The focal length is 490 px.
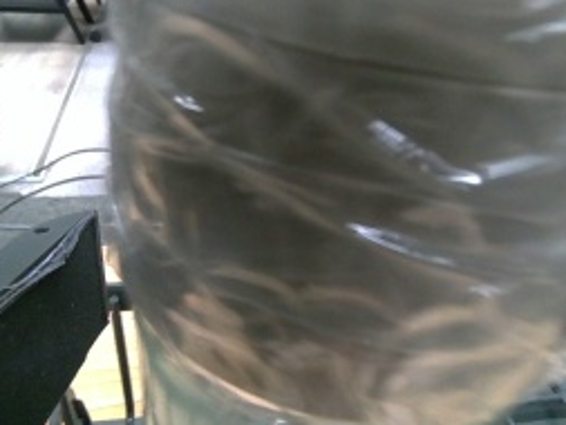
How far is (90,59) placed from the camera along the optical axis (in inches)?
100.54

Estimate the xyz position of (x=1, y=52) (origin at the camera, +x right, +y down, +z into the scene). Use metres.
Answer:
(-1.505, -0.855, 2.562)

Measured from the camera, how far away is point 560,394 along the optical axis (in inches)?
7.91

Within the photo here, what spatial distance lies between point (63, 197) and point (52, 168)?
0.200 metres

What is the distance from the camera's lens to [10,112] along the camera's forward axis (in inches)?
76.67

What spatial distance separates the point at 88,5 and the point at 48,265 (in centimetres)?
352.4

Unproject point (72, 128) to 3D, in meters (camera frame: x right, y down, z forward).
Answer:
(-0.811, -0.325, 1.866)

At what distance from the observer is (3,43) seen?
268.4cm

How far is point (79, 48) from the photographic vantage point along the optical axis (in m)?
2.707

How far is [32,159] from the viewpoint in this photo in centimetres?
165.4

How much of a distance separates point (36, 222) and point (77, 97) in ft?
3.134

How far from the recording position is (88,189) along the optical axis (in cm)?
153.8

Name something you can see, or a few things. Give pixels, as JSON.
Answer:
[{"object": "jar", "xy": [394, 222]}]

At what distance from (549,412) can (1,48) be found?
10.092 ft

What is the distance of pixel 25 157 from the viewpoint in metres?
1.660
